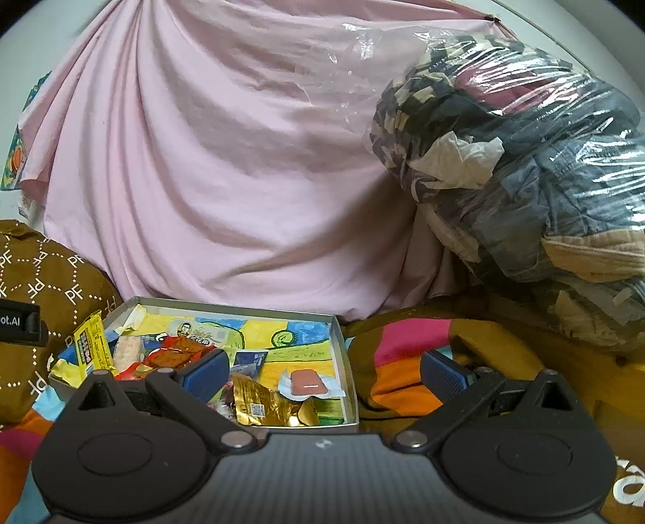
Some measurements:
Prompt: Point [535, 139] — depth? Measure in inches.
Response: 9.1 inches

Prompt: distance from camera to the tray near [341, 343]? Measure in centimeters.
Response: 40.2 centimeters

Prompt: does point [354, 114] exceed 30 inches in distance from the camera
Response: nope

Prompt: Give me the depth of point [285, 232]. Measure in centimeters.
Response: 48.8 centimeters

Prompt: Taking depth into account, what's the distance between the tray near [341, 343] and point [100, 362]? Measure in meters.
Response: 0.309 meters

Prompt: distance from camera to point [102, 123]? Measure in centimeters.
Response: 40.5 centimeters

